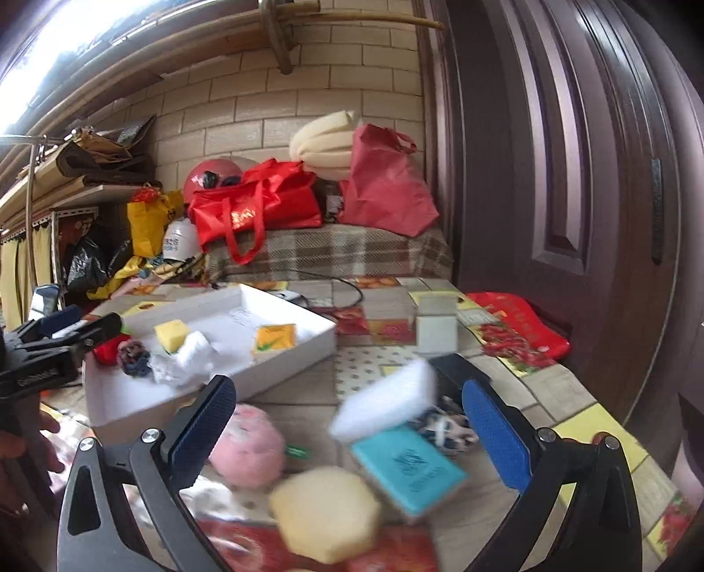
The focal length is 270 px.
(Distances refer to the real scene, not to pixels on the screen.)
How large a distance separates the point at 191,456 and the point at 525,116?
941mm

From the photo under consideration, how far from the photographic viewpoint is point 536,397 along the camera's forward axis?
229mm

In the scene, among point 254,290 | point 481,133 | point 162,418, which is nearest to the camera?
point 162,418

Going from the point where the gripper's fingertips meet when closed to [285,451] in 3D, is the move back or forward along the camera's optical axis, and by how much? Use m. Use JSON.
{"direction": "forward", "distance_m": 0.055}

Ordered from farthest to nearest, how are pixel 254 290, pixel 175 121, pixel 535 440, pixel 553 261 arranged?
1. pixel 175 121
2. pixel 553 261
3. pixel 254 290
4. pixel 535 440

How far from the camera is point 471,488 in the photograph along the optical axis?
5.87 inches

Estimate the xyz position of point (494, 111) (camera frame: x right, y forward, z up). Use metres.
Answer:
(0.453, 0.604, 0.580)

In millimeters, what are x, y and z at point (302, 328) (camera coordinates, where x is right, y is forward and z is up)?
(-63, 370, -42)

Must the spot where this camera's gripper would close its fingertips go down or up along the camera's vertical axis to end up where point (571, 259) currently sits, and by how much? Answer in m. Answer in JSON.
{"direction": "up", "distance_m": 0.128}

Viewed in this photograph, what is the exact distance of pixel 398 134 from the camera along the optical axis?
0.858m

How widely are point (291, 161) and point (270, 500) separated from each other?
873 mm

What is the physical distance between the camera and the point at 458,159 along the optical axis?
70.8 cm

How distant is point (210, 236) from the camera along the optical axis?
0.704 metres

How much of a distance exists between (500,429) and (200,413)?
0.102 m

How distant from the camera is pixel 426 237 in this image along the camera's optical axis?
70.1 cm

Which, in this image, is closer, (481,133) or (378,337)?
(378,337)

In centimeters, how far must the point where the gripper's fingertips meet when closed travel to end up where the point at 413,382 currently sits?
7.1

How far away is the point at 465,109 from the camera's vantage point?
60.6cm

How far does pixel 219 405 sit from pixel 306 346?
211mm

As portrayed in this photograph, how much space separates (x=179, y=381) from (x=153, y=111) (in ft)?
4.564

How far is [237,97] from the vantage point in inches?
33.95

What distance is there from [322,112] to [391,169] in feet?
1.665

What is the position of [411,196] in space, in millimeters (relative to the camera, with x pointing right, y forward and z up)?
(167, 677, 271)

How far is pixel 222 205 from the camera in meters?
0.702

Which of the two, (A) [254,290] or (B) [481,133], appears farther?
(B) [481,133]

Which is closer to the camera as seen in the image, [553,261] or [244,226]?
[553,261]

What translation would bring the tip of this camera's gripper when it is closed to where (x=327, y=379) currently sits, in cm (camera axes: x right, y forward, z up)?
(-2.5, 16.6, -5.5)
